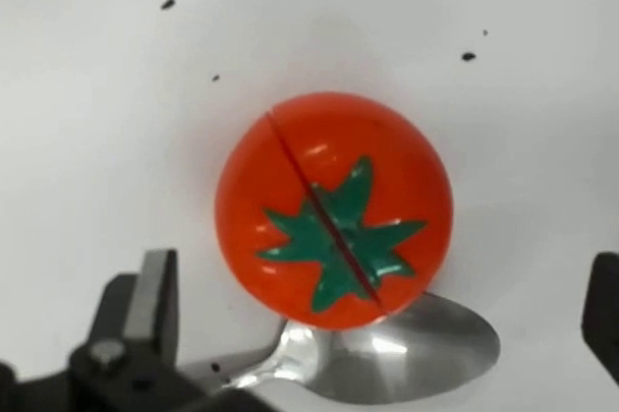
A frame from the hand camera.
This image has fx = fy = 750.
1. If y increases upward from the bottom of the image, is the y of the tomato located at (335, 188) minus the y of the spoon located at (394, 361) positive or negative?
positive
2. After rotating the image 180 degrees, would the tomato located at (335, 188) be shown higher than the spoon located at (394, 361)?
no
